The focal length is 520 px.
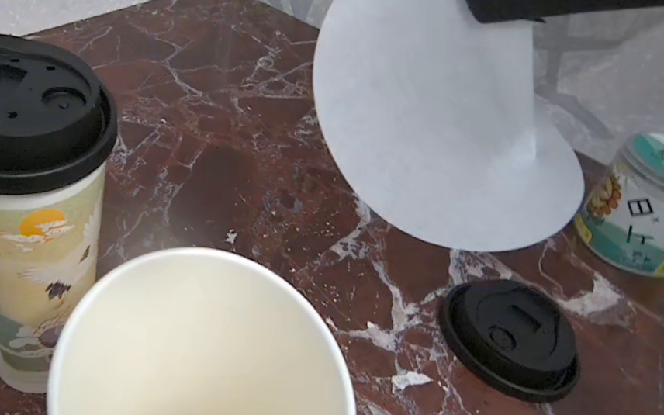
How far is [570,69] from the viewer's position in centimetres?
72.8

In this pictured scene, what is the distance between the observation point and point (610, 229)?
53.5cm

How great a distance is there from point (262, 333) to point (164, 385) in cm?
5.2

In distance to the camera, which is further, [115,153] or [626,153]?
[626,153]

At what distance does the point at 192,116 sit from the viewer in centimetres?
54.0

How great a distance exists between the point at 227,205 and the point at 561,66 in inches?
18.59

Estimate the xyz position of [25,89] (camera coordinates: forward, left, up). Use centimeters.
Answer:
(19.5, 12.9, 4.7)

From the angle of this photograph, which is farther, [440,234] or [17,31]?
[17,31]

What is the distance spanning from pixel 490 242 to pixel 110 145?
0.15 metres

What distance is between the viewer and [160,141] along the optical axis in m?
0.49

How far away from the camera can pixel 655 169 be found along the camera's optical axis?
50.2cm

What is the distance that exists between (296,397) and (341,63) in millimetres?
111

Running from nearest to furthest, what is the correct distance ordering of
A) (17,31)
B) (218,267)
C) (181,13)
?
(218,267)
(17,31)
(181,13)

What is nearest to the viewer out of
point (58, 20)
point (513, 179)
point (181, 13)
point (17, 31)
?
point (513, 179)

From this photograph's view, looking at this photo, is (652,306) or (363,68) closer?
(363,68)

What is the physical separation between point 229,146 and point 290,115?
0.10 m

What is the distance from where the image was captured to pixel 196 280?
0.18m

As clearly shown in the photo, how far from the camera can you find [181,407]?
0.720 ft

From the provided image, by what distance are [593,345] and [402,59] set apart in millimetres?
333

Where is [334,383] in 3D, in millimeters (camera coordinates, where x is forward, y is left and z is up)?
(167, 2, -49)

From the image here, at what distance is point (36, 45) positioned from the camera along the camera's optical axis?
0.21 m

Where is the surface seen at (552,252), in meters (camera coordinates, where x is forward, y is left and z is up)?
(0.538, -0.177, -0.034)

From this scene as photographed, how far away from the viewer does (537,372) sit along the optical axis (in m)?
0.41
